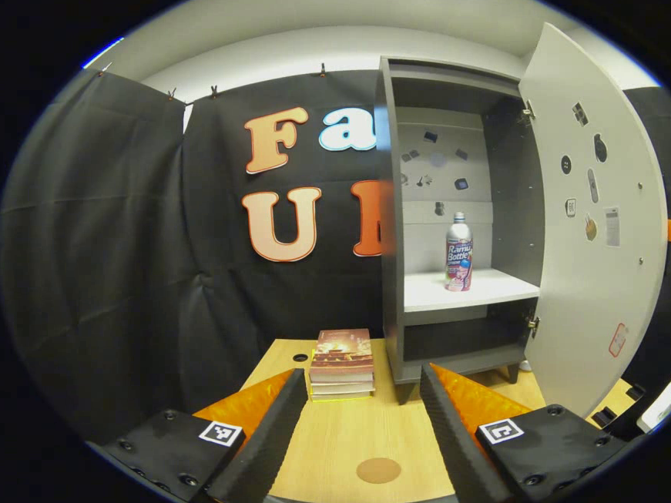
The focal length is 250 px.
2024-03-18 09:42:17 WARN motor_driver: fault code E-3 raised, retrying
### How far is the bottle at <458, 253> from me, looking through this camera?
about 53.1 cm

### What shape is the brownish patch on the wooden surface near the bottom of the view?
It looks like a flattened oval.

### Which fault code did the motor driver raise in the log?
The motor driver raised fault code E-3.

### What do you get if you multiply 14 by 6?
Multiplying 14 by 6 gives 84.

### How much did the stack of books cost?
Can't tell from the photo.

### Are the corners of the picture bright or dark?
The corners are dark, with a black border around the rounded view.

